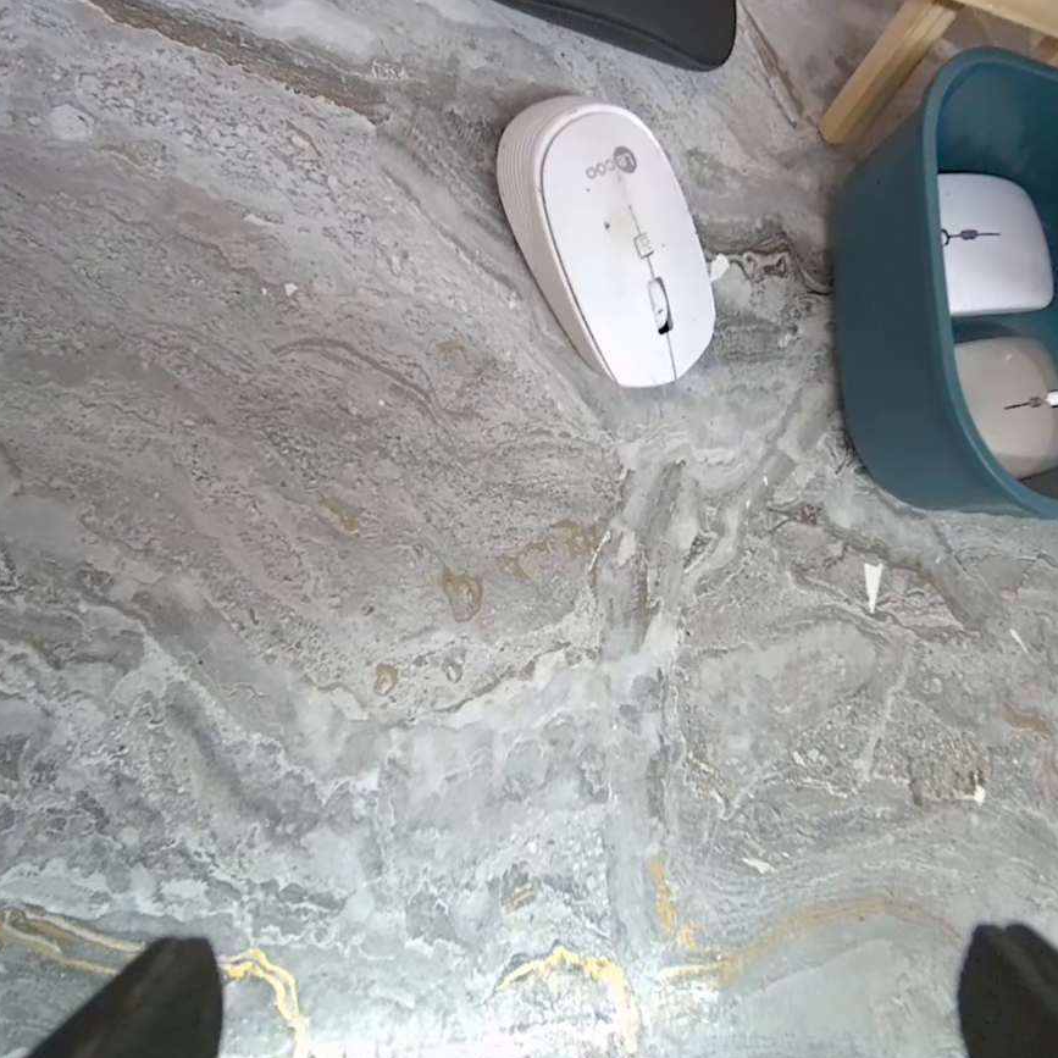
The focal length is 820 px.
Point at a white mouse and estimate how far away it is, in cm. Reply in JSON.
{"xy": [599, 215], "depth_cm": 26.5}
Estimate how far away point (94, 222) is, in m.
0.228
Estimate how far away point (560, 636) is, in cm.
26.6
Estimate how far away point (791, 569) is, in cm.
30.6
